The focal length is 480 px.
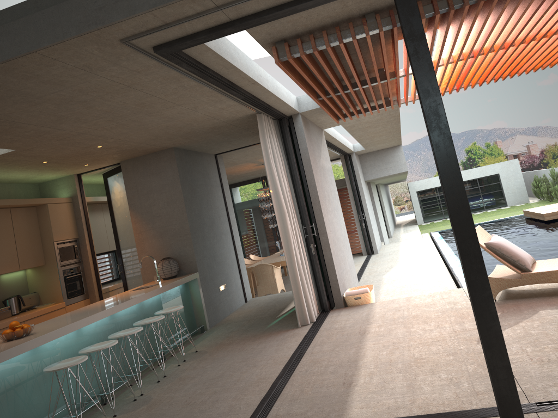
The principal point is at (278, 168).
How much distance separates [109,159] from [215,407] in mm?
4669

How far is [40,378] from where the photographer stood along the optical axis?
4.43 m

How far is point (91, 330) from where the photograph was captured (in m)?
5.23

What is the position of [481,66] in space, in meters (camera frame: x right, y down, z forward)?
(2.67, -1.35, 6.35)

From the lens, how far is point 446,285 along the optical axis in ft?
27.6

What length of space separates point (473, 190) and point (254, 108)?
27343 millimetres

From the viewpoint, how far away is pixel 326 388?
4088 millimetres

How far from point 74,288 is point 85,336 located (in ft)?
9.90

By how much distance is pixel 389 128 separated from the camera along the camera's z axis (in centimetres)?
1151

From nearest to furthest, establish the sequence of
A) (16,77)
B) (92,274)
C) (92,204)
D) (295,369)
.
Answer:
(16,77) → (295,369) → (92,274) → (92,204)

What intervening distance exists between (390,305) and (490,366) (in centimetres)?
379

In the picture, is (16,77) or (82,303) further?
(82,303)

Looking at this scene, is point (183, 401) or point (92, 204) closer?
point (183, 401)

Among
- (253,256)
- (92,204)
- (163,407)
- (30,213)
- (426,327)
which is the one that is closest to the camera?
(163,407)

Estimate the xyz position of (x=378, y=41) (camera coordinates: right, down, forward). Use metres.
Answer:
(0.98, -1.25, 4.72)

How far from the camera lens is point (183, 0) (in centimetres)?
306

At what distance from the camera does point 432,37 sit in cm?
433

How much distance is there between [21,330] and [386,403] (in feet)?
10.8

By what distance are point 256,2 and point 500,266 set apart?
4.76 m

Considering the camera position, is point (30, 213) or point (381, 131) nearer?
point (30, 213)

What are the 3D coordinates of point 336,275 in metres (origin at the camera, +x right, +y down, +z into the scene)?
(0.85, 1.58, 7.09)

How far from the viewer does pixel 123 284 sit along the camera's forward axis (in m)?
8.65

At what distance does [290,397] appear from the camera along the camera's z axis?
4.07m
